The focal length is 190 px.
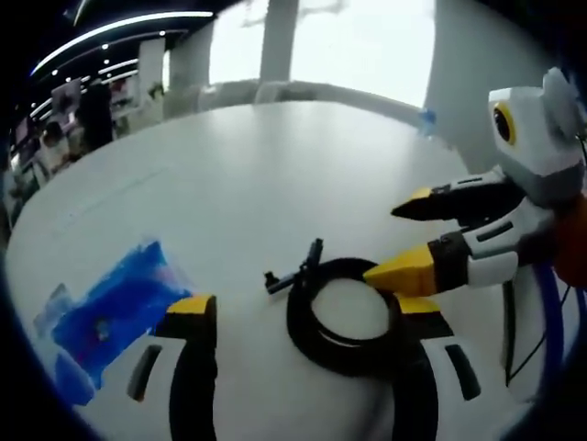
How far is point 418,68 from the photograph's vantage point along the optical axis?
4.108 ft

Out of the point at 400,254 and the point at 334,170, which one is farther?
the point at 334,170

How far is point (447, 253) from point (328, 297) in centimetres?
9.8

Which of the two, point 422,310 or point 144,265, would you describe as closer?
point 422,310

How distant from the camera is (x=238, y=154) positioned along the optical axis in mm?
357

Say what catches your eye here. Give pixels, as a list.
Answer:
- matt black rubbery cable (340, 311)
- glossy blue plastic bag (105, 311)

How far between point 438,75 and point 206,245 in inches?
88.10

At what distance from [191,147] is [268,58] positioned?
112.12 inches

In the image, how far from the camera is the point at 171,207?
0.214 meters

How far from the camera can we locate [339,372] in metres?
0.099

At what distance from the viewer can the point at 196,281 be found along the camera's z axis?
0.472 feet

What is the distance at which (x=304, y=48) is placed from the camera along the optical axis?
1.838 meters

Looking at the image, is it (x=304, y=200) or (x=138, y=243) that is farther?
(x=304, y=200)

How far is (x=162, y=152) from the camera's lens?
1.199ft

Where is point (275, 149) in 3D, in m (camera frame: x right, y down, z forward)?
(-0.054, -0.140, 0.394)

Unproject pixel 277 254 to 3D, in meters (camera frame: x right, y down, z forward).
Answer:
(-0.022, 0.037, 0.179)

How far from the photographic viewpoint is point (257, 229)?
0.667 feet

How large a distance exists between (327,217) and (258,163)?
17.2cm
